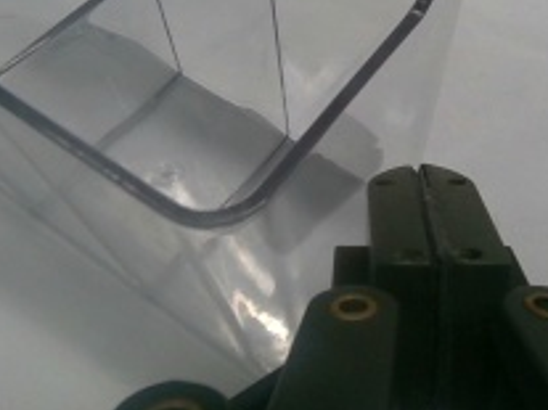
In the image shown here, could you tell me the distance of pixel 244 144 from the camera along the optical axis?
177mm

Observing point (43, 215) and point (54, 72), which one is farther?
point (54, 72)

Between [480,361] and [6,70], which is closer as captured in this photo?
[480,361]

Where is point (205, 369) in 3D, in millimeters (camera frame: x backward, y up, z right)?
(-131, -36, -14)

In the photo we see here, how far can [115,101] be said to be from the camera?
0.19 meters

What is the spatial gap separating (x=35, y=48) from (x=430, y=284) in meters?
0.17

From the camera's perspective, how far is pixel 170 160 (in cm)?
17.5

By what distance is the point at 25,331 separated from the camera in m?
0.15

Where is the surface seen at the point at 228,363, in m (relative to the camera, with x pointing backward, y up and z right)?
(-0.130, -0.035, -0.009)

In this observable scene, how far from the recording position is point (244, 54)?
196 mm

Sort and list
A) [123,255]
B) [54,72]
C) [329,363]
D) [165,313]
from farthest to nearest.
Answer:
[54,72] → [165,313] → [123,255] → [329,363]

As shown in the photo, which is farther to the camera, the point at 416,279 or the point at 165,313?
the point at 165,313

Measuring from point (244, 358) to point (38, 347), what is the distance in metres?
0.06

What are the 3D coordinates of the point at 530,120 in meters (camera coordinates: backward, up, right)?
(-0.167, 0.026, 0.079)

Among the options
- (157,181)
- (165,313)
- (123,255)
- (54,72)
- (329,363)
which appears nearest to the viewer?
(329,363)

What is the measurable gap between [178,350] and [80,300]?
0.03m

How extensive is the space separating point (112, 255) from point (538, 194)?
113 millimetres

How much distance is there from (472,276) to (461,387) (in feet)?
0.05

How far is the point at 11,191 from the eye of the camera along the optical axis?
6.54 inches

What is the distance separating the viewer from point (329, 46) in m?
0.20

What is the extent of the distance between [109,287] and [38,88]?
2.98 inches

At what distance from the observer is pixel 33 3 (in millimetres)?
219

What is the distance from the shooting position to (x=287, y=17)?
203 millimetres
